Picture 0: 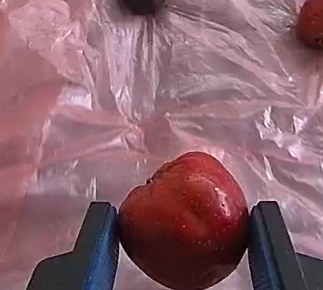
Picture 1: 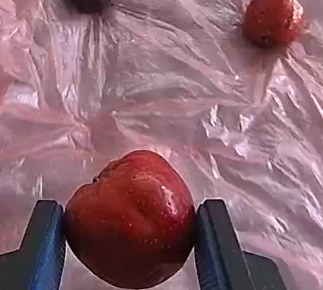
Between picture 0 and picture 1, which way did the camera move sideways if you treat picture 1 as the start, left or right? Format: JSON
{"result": "left"}
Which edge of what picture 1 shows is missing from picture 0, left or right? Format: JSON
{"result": "right"}
